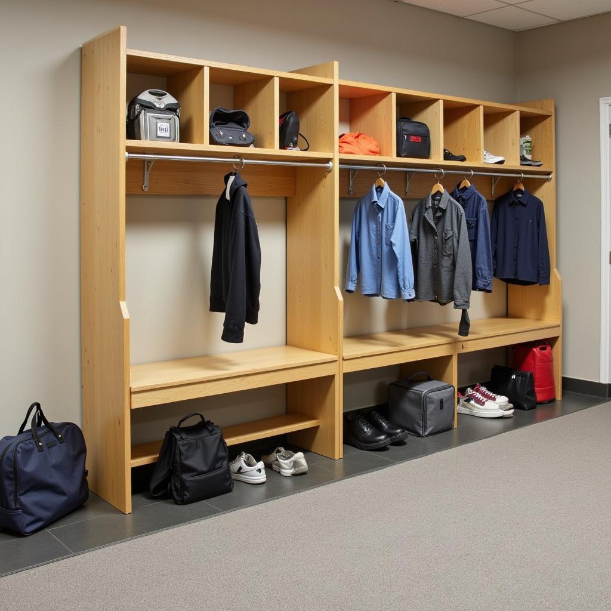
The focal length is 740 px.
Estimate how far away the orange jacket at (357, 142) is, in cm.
425.4
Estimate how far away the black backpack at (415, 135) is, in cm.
448.8
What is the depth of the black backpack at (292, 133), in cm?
388.7
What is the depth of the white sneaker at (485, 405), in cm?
490.6
